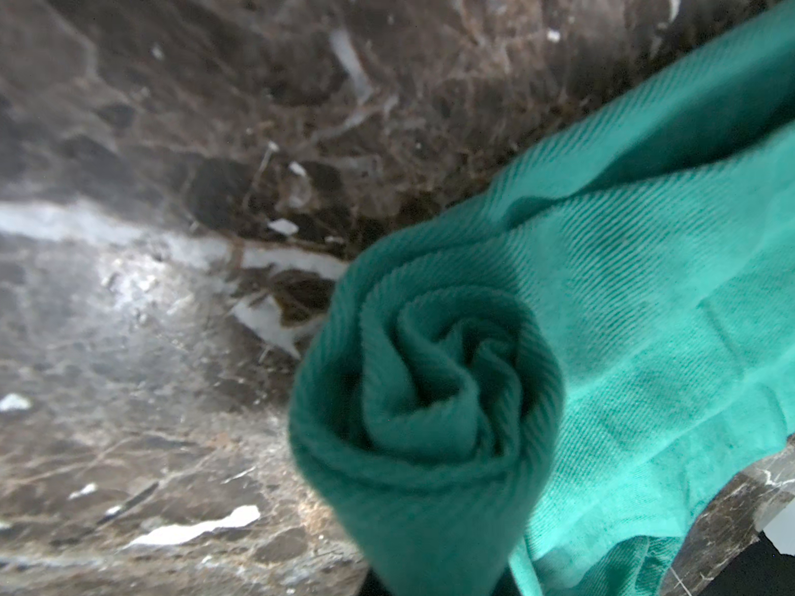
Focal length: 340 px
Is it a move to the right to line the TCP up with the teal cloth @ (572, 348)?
Yes
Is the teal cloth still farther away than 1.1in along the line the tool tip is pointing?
No
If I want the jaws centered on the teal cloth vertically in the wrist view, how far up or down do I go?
Just 1.3in up.
